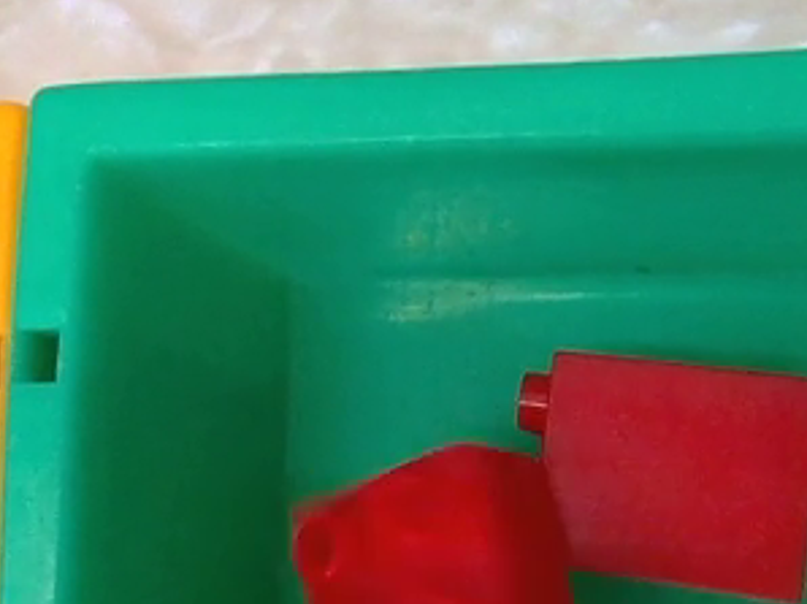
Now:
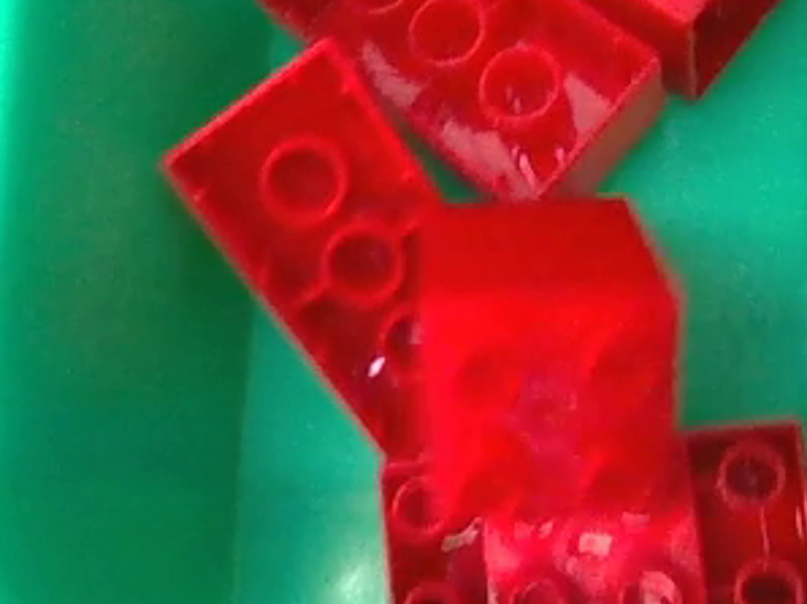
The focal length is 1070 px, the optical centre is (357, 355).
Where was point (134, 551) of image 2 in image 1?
out of view
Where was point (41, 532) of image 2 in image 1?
out of view
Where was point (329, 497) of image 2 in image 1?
out of view
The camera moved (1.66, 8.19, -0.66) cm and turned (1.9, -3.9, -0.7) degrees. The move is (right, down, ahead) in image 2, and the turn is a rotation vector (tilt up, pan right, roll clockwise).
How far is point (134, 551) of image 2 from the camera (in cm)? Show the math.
Match in image 1: out of view, so can't triangulate
Depth ≈ 16.0 cm
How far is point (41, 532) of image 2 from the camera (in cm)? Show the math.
Match in image 1: out of view, so can't triangulate
Depth ≈ 13.9 cm
